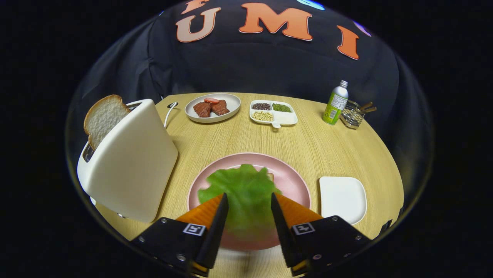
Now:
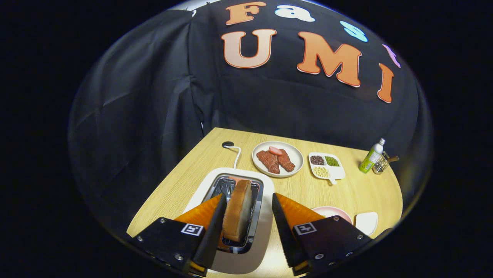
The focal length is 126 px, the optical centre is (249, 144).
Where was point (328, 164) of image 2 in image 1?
[274, 110]
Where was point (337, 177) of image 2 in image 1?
[284, 122]
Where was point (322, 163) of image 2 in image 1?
[268, 108]
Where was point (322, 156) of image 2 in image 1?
[270, 104]
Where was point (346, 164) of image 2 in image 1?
[304, 113]
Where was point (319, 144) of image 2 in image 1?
[271, 96]
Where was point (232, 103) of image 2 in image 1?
[185, 73]
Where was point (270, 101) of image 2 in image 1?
[218, 63]
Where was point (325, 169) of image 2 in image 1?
[269, 114]
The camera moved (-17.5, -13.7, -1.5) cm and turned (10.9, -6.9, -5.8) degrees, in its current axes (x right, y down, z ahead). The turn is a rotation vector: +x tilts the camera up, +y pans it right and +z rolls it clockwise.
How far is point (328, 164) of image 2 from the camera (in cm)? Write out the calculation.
In image 1: (274, 110)
Lens distortion: too large to triangulate
Estimated depth ≈ 44.2 cm
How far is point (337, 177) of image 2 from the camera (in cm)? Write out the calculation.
In image 1: (284, 122)
Lens distortion: too large to triangulate
Estimated depth ≈ 38.2 cm
